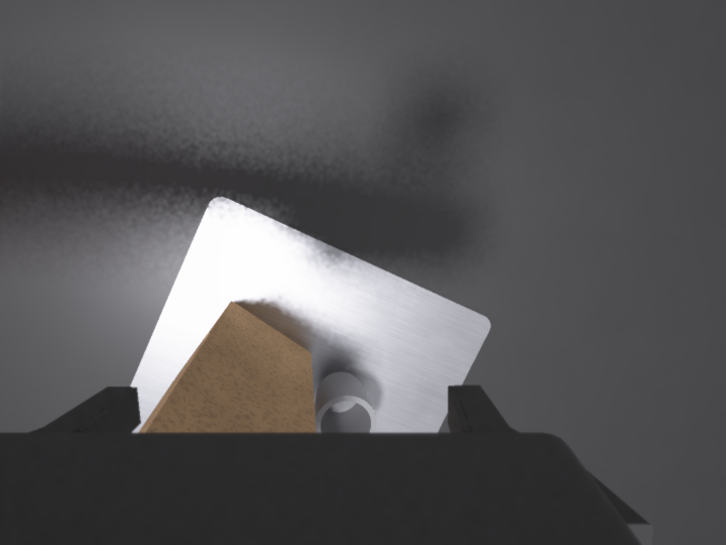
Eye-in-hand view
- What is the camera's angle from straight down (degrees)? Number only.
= 12
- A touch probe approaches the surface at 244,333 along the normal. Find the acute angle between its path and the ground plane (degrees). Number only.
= 0
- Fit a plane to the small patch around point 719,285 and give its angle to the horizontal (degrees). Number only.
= 0
